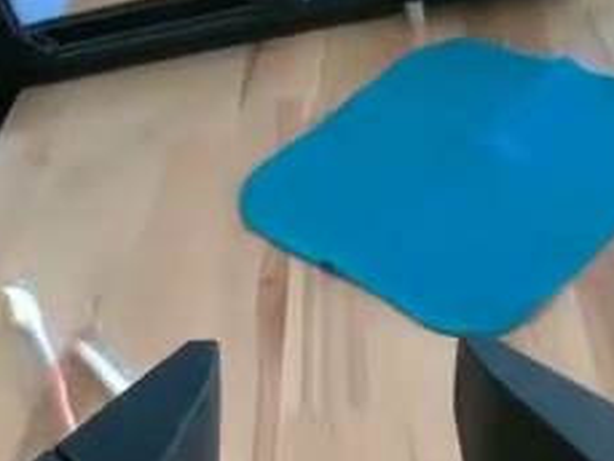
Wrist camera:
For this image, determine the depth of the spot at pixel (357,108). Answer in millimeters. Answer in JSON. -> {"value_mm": 531}
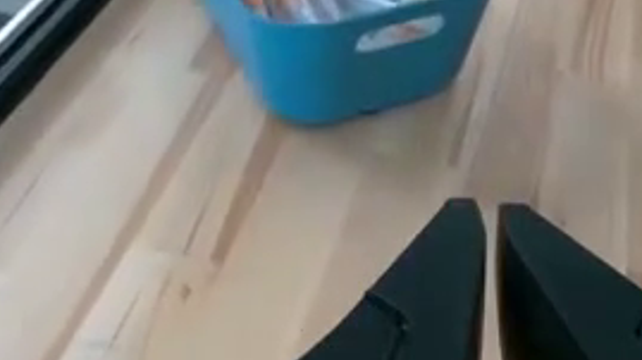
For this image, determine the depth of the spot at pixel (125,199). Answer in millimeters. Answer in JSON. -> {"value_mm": 388}
